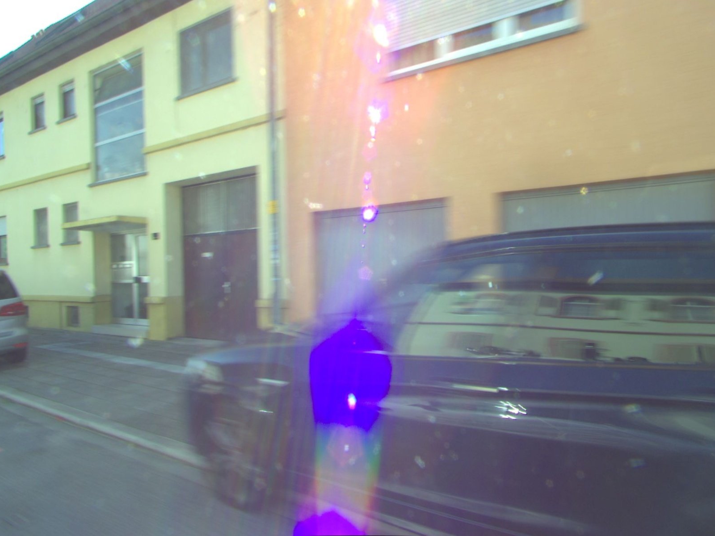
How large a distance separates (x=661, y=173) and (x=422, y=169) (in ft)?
9.31

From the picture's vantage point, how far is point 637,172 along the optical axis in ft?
16.4

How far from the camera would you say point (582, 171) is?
527 cm

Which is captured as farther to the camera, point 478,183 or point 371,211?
point 371,211

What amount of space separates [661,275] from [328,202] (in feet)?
19.0

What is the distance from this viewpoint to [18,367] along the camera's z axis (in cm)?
698

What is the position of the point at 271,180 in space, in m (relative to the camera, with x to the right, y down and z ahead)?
(-1.50, -1.48, 7.69)

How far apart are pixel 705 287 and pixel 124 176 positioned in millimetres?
11006

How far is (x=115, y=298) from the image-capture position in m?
11.1

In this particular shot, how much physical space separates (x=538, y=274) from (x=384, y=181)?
479 cm

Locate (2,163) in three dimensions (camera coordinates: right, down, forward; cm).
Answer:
(-1061, -301, 1313)

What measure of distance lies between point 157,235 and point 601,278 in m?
9.29

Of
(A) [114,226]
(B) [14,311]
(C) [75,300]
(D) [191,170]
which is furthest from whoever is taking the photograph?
(C) [75,300]

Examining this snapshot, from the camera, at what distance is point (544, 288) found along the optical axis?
6.20 feet

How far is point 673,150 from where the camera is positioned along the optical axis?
4.83 m

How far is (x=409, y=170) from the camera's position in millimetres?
6422

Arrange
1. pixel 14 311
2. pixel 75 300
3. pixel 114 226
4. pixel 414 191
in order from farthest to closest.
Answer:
pixel 75 300
pixel 114 226
pixel 14 311
pixel 414 191

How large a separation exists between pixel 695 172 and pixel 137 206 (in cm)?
984

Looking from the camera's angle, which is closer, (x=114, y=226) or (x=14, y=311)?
(x=14, y=311)

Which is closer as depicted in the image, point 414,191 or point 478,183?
point 478,183

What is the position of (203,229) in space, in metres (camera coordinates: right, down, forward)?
(-3.22, -0.77, 9.21)

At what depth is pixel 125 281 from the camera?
10.9 m

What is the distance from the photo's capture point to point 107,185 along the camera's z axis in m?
10.3
